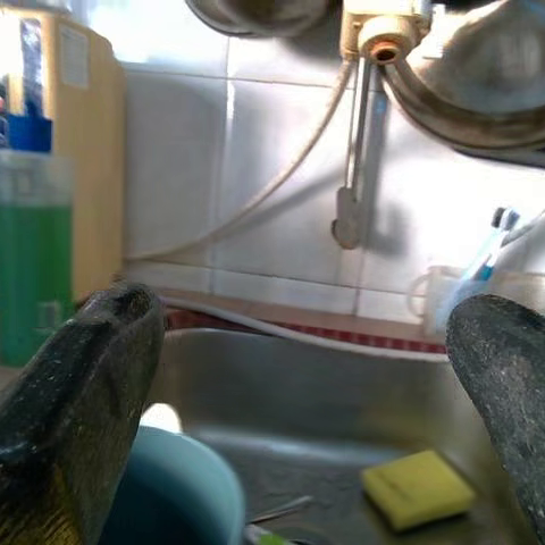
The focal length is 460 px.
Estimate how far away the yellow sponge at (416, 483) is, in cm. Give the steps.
Real span ~ 6.8 cm
Edges: (409, 457), (428, 521)
Apparent span = sqrt((428 - 409)**2 + (521 - 457)**2) = 67 px
Distance = focal length * real span / apparent span = 460 * 6.8 / 67 = 46.7 cm
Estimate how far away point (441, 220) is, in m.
0.554
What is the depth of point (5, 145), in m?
0.416
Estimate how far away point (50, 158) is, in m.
0.352
